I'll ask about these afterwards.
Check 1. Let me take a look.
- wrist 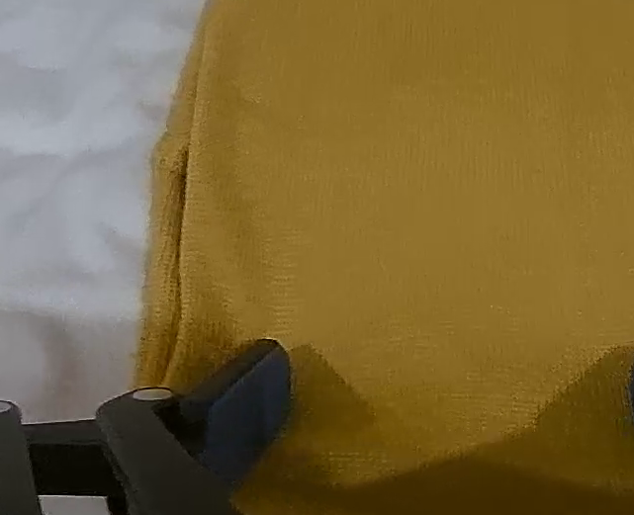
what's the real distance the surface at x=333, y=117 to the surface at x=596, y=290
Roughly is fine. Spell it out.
Seventy-five millimetres.
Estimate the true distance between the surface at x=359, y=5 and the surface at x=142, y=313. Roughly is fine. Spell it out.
One hundred six millimetres.
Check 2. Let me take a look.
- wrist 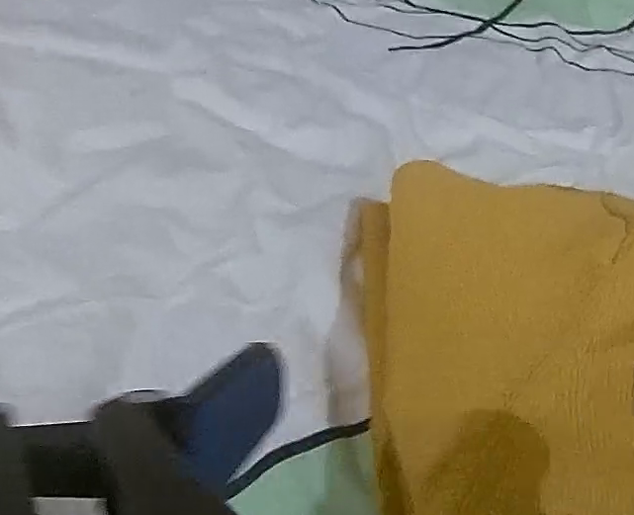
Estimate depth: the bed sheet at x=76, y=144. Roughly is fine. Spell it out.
Two hundred seventy-nine millimetres.
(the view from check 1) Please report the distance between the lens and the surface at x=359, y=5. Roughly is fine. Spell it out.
Two hundred millimetres.
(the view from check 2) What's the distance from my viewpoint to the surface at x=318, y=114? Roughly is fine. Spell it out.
Three hundred sixteen millimetres.
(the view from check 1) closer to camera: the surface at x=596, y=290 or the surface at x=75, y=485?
The surface at x=75, y=485.
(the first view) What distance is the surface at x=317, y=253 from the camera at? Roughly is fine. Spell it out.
One hundred fifty-seven millimetres.
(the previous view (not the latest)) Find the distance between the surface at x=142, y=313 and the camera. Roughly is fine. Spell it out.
One hundred fifty-six millimetres.
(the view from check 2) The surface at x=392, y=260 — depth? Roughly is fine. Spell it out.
Two hundred thirteen millimetres.
